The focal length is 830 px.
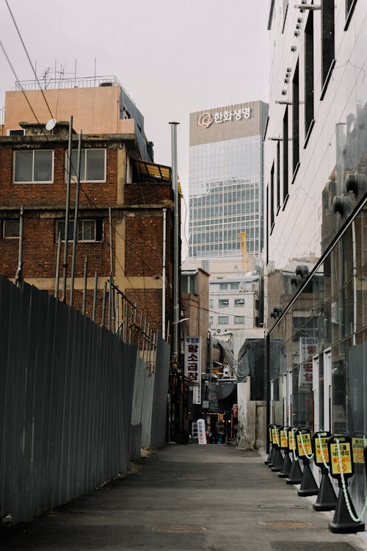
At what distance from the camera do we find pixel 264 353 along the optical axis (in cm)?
3319

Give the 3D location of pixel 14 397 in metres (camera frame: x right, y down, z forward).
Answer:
(-1.88, 1.35, 9.17)

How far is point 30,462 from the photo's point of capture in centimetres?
986

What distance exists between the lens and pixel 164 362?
32.6m

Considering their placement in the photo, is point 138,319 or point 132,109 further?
point 132,109

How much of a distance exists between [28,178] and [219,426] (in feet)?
142

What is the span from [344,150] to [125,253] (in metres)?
28.8

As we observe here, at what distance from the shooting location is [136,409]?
22156mm

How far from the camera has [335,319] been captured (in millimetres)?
13695

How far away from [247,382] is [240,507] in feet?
70.2

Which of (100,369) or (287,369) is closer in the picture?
(100,369)

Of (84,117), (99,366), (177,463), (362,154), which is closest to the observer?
(362,154)

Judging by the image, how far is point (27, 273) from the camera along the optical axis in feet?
136

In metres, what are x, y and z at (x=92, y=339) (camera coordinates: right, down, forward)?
(-1.53, 1.08, 13.86)

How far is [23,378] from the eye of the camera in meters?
9.51

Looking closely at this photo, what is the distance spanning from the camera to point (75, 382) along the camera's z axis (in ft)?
41.0

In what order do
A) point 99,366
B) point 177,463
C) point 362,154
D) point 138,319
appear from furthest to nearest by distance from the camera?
point 138,319
point 177,463
point 99,366
point 362,154

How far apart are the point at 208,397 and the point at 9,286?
236ft

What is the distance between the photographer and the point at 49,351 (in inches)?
423

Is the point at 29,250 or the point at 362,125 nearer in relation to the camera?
the point at 362,125

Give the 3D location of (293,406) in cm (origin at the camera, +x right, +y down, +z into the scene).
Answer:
(278, 331, 2088)

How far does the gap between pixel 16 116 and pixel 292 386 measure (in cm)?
4111

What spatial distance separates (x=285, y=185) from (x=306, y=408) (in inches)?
392
